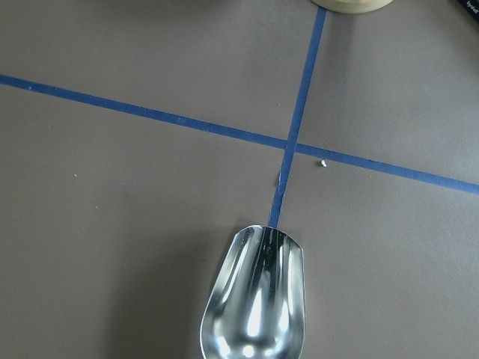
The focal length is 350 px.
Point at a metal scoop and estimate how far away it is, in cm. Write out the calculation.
Pixel: (253, 318)
Edge pixels: (212, 292), (304, 292)
Size in pixels = 304 − 212 = 92 px
True size ≈ 9.2 cm
Distance = focal length × true size ÷ size in pixels = 350 × 9.2 ÷ 92 = 35.0 cm
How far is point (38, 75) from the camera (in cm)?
37.2
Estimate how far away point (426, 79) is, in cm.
37.9
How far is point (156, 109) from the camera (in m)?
0.372
